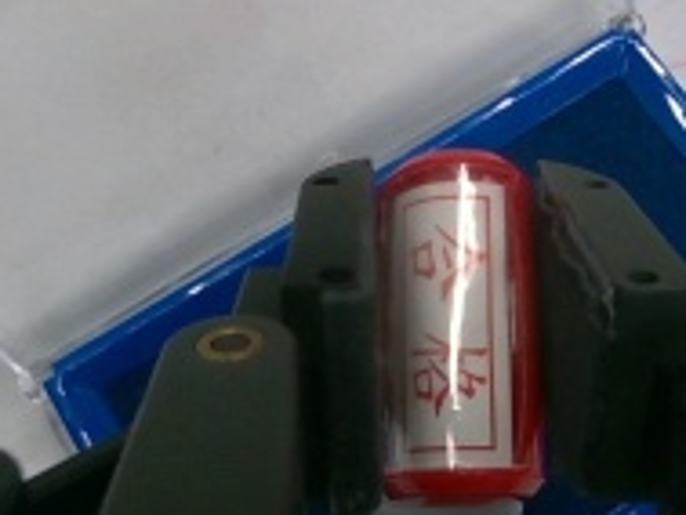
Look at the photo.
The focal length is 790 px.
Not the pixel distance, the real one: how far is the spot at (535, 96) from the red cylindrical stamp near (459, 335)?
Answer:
70 millimetres.
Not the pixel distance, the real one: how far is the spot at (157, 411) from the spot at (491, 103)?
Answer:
102 millimetres.
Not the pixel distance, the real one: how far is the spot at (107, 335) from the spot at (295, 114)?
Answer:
64 millimetres.
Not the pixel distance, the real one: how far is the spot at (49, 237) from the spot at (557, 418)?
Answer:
115 millimetres.
